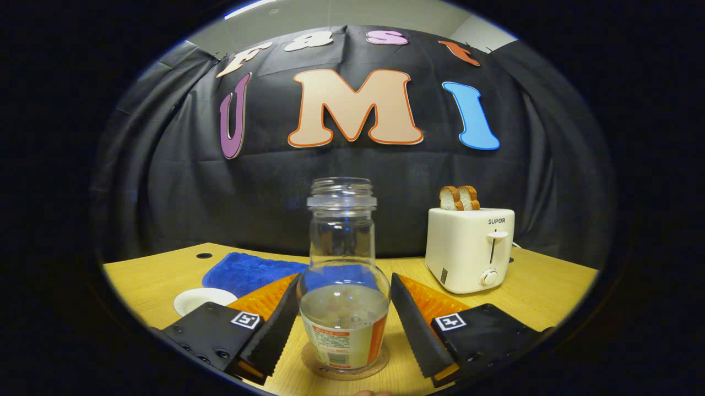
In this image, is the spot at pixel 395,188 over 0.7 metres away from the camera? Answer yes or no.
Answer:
No.
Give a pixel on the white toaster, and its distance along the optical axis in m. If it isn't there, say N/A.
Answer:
469,250, 0.23 metres
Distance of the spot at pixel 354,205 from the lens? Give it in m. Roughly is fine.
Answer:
About 0.10 metres.
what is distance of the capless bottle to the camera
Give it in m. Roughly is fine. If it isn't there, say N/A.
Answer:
About 0.09 metres.
